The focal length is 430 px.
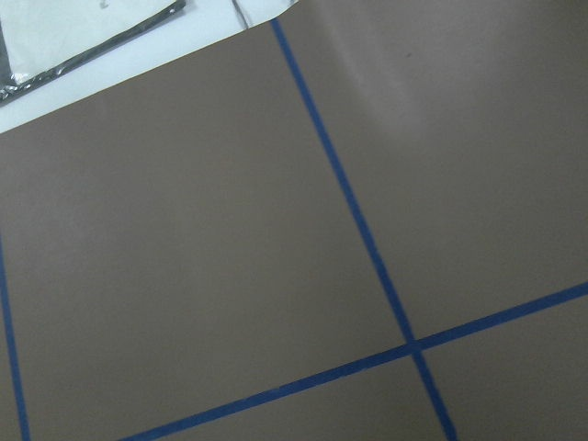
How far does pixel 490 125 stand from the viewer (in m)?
0.428

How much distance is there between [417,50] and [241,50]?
20.1 cm

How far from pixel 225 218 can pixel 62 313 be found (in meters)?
0.206

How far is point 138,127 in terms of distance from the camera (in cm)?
50.3

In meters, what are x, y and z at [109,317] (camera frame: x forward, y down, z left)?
(0.452, 0.100, 0.195)

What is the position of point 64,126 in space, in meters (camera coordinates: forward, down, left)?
(0.522, -0.118, 0.281)

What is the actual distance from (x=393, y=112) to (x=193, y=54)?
24.9 centimetres

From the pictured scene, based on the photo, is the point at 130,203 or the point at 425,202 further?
the point at 130,203

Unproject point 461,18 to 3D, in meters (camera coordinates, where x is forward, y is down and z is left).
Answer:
(0.463, -0.222, -0.182)

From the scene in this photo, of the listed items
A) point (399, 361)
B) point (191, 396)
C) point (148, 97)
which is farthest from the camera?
point (148, 97)

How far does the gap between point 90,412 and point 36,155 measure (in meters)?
0.307

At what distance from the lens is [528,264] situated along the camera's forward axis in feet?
1.272

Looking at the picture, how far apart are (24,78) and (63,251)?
383mm

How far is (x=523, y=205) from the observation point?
0.402 metres

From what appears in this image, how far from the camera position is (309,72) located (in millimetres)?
480

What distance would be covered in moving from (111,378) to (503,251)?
0.404 metres

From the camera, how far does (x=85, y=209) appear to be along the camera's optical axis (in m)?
0.489

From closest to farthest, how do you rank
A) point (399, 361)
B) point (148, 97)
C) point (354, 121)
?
1. point (399, 361)
2. point (354, 121)
3. point (148, 97)

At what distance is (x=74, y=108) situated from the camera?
0.525 meters

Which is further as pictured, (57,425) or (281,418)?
(57,425)

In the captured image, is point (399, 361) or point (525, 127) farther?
point (525, 127)

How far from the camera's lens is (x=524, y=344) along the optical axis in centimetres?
37.2

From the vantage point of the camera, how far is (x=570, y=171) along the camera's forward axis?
402 millimetres
